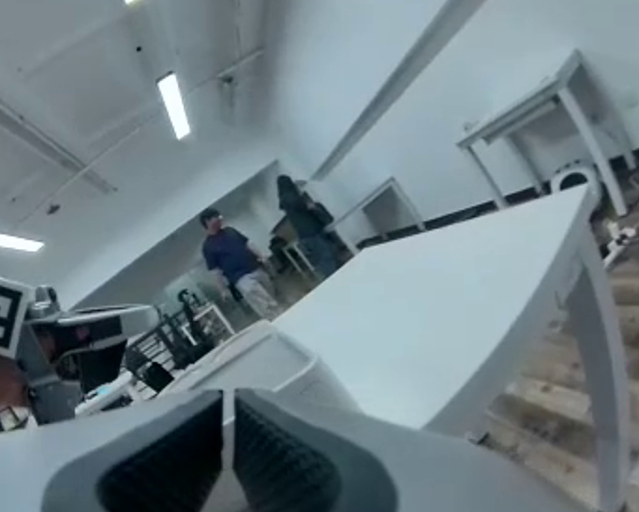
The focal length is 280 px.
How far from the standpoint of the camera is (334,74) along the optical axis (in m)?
2.71

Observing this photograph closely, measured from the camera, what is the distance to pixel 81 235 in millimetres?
3512

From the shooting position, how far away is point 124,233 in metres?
3.81

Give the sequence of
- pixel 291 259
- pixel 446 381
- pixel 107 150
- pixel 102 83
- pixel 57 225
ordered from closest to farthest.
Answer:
pixel 446 381
pixel 102 83
pixel 107 150
pixel 57 225
pixel 291 259

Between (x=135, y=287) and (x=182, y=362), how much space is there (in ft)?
7.71

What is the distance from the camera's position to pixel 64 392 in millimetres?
167

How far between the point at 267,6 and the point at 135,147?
2593 millimetres

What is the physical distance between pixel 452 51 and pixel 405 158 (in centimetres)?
124.5

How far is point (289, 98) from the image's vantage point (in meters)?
3.54

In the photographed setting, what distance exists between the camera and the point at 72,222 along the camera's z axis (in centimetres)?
343.7

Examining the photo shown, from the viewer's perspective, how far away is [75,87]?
6.039ft

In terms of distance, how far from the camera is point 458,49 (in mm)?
1784

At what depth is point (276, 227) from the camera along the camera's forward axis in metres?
5.38

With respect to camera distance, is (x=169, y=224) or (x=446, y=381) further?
(x=169, y=224)

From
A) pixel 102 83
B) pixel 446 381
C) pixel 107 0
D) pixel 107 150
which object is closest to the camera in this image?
pixel 446 381

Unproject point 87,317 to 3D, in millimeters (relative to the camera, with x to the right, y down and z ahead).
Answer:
(-201, 58, 190)

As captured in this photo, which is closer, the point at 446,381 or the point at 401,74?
the point at 446,381

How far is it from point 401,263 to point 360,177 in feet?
11.41

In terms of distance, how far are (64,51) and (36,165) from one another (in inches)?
63.70

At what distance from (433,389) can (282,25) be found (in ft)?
11.65

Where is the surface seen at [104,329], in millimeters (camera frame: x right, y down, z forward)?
(-189, 69, 200)

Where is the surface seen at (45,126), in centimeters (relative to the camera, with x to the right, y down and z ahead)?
(-274.0, -142.2, 188.0)
